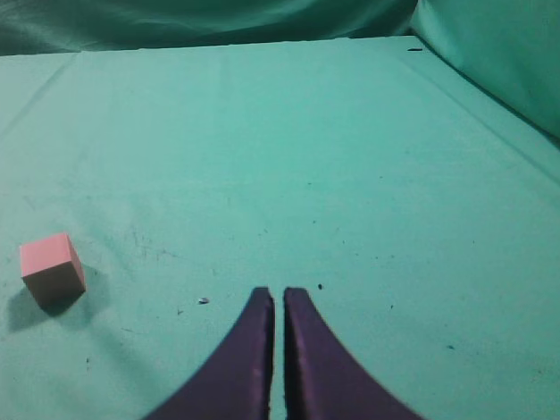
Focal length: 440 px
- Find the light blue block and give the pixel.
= Not in the image
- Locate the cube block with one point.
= (51, 268)
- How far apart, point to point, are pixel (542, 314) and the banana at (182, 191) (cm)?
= Not in the image
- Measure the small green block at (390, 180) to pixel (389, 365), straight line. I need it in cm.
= No small green block visible
